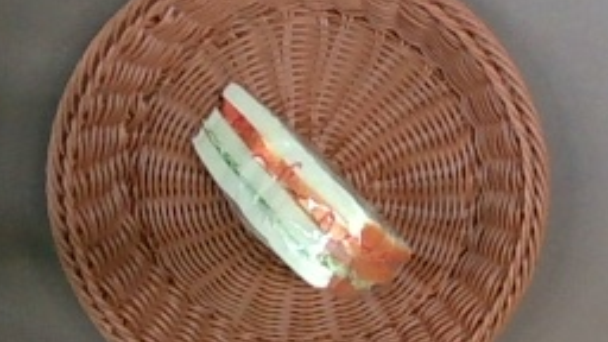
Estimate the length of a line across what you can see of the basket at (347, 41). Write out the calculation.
Real size ≈ 29.2 cm
Edge pixels: (48, 185), (547, 185)
Size in pixels = 547 - 48 = 499 px
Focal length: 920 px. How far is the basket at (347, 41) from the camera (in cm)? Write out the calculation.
Depth = focal length * real size / size in pixels = 920 * 29.2 / 499 = 53.8 cm
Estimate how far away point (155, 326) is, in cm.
56.9
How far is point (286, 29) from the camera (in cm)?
56.0
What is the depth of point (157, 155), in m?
0.573
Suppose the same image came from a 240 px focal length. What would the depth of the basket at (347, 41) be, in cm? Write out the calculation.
Depth = focal length * real size / size in pixels = 240 * 29.2 / 499 = 14.0 cm
